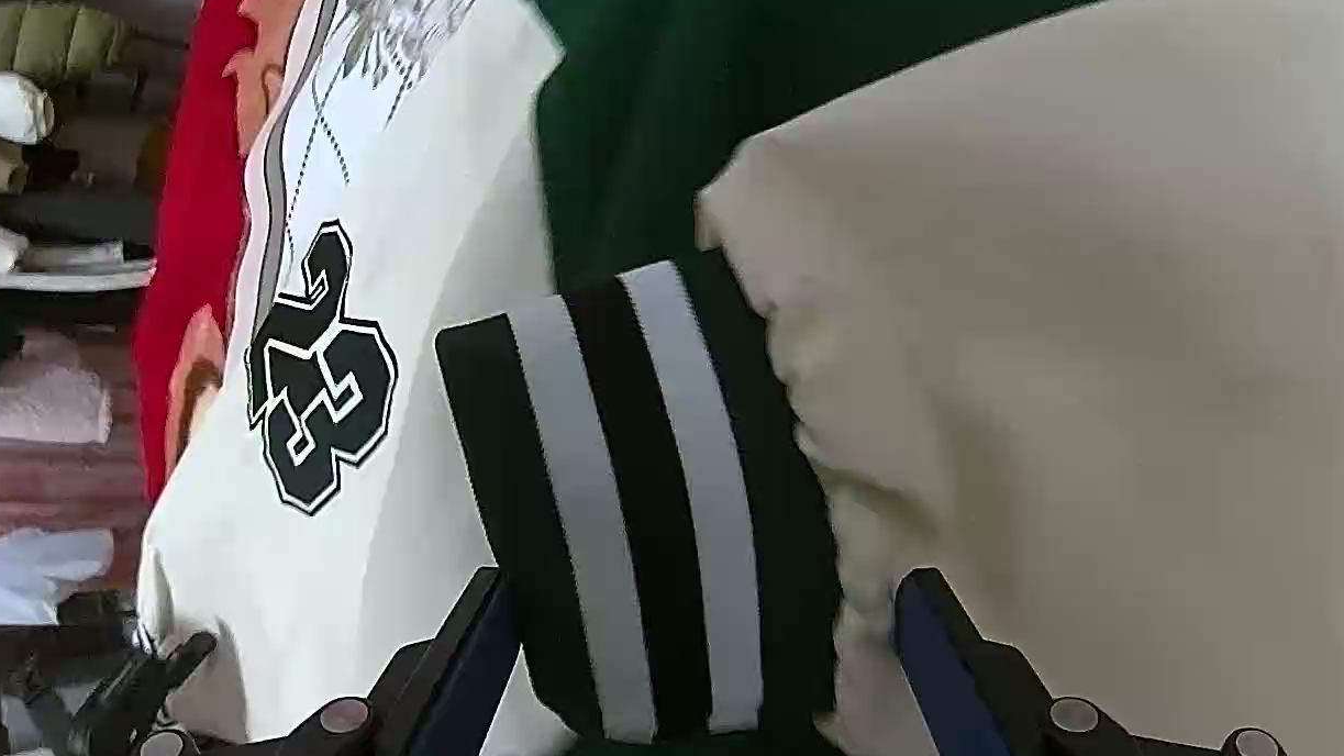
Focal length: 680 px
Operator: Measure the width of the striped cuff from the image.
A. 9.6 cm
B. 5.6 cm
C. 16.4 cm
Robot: B. 5.6 cm
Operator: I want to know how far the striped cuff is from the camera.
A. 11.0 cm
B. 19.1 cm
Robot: A. 11.0 cm
